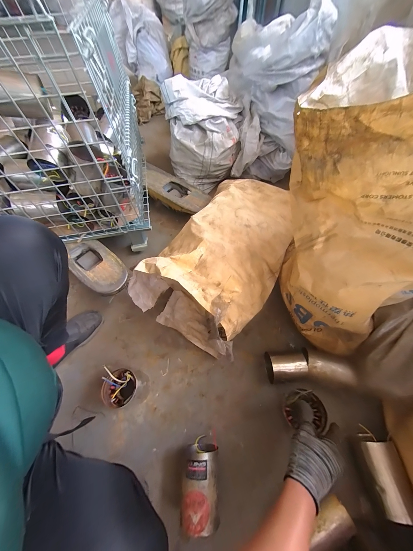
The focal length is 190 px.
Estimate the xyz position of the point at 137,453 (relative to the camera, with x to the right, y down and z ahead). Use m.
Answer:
(-0.192, 0.496, 0.524)

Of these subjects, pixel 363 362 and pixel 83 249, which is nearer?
pixel 363 362

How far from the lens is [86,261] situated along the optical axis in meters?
0.809

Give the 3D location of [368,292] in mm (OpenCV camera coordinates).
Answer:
(308, 33, 358)

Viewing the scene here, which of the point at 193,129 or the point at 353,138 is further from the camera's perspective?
the point at 193,129

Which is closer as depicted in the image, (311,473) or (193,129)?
(311,473)

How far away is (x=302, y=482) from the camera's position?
1.062 ft

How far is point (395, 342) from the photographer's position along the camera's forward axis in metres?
0.476

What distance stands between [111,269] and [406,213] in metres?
0.795

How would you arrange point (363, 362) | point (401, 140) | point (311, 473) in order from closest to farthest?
point (401, 140)
point (311, 473)
point (363, 362)

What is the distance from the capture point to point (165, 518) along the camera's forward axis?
473 millimetres

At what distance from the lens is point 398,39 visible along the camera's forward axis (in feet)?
0.999

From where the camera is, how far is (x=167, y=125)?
4.874 ft

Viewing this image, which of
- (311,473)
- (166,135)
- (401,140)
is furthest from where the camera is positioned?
(166,135)

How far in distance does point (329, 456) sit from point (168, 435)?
41.0 cm

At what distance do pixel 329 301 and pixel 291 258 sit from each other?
22.2cm

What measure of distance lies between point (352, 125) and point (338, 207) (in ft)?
0.540

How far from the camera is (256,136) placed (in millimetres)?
870

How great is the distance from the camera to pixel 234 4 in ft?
4.495

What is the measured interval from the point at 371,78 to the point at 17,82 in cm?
77.3

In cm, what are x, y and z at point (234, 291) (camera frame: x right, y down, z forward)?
(7.1, 3.9, 46.9)

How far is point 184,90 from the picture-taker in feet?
2.608

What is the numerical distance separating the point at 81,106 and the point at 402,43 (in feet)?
3.156
